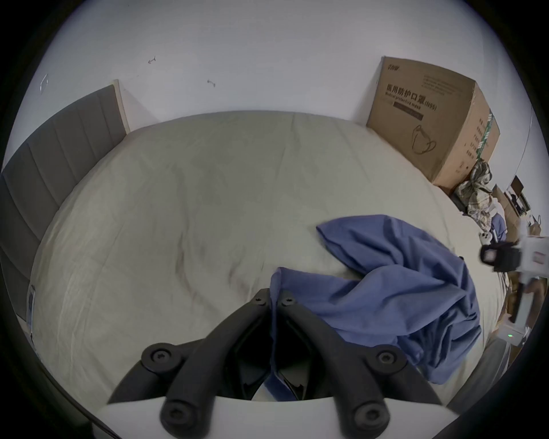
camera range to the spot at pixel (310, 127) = 57 cm
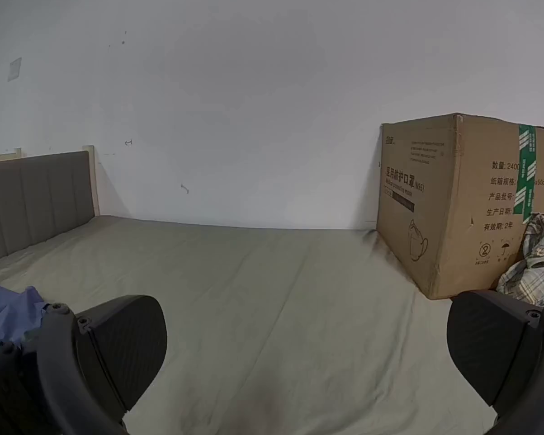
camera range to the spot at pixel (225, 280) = 76 cm
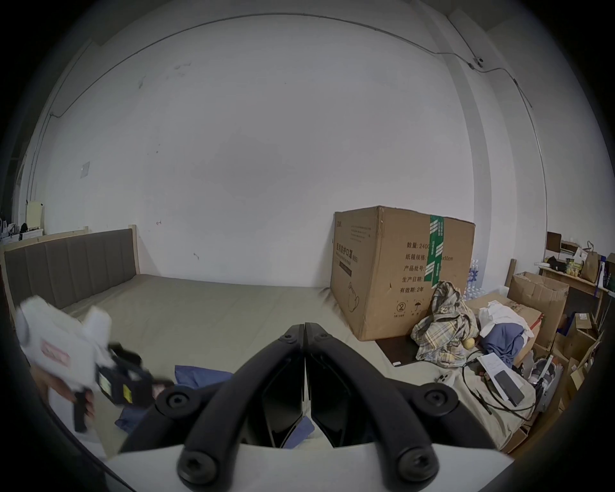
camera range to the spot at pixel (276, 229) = 112 cm
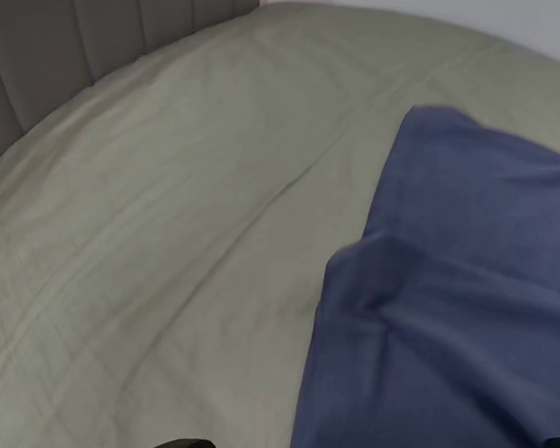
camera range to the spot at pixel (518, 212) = 20 cm
